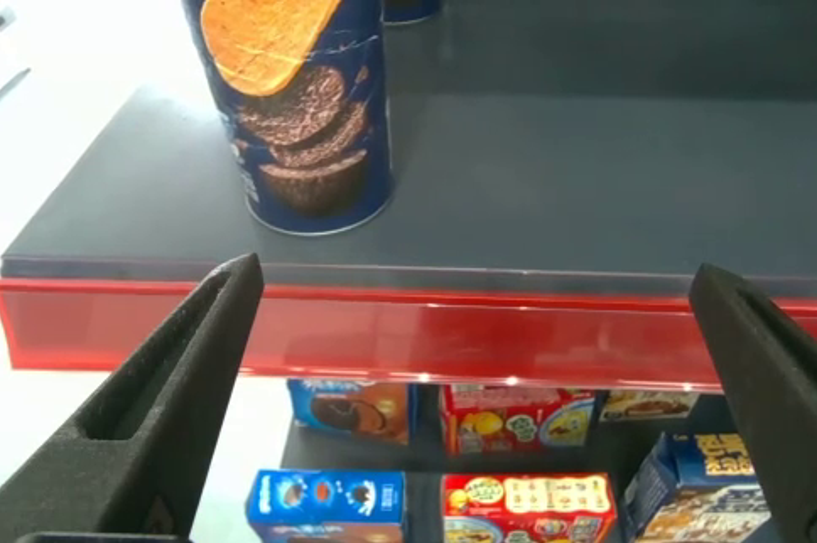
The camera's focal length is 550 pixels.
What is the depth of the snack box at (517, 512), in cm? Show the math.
Actual span ≈ 14.4 cm
Opposite edges: (444, 513), (615, 511)
Span in pixels = √((615 - 444)² + (513 - 511)²) = 171 px
Distance from the camera = focal length · actual span / span in pixels = 550 · 14.4 / 171 = 46.3 cm
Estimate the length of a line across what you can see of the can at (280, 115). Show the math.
Actual span ≈ 5.9 cm
Opposite edges: (223, 119), (385, 109)
Span in pixels = √((385 - 223)² + (119 - 109)²) = 162 px
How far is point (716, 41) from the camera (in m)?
0.345
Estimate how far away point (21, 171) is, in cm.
191.5
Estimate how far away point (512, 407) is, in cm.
53.3
